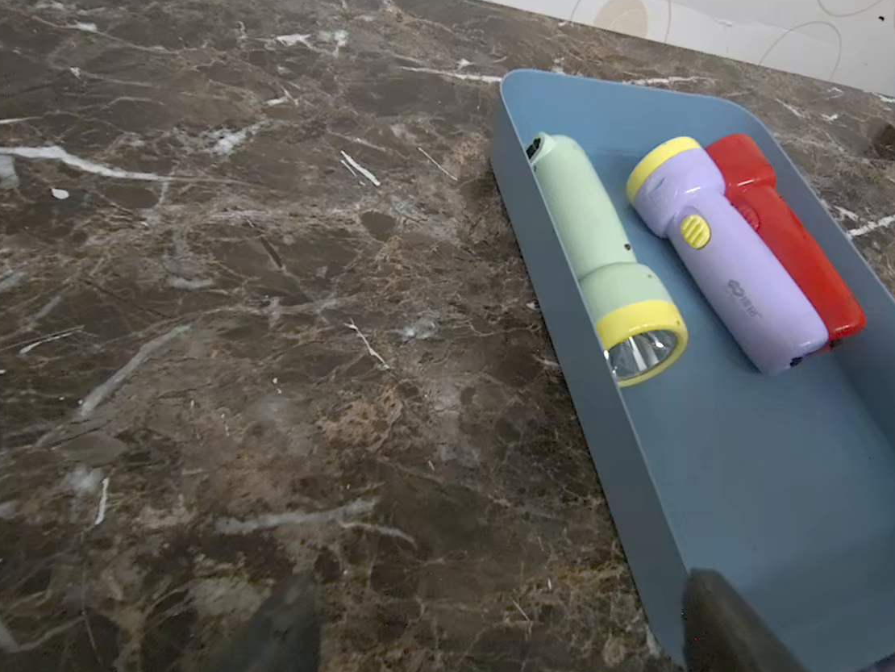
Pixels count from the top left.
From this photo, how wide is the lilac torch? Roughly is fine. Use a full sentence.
Width-wise, the lilac torch comes in at 4 cm.
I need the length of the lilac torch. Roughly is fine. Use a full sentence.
From one end to the other, the lilac torch is roughly 12 cm.
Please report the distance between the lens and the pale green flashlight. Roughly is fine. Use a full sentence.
The camera sees the pale green flashlight at a depth of 21 cm.
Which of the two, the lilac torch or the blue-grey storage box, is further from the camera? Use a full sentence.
Of the lilac torch and the blue-grey storage box, the one sitting further away is the lilac torch.
